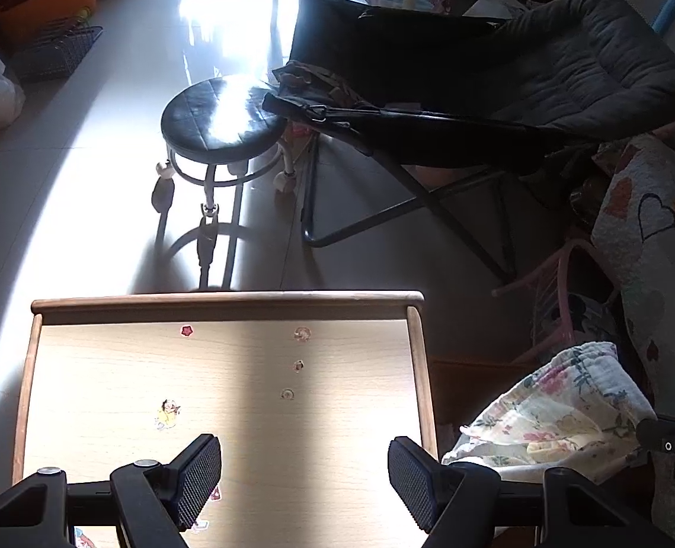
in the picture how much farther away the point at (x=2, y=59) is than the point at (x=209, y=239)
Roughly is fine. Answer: roughly 0.2 m
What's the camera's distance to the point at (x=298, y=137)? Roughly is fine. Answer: roughly 1.3 m
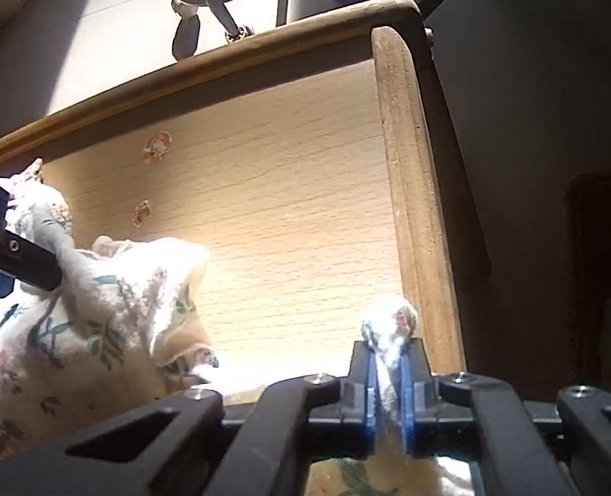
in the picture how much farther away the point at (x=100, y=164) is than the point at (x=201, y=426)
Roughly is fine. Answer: roughly 0.2 m
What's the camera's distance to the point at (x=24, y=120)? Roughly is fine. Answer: roughly 1.2 m
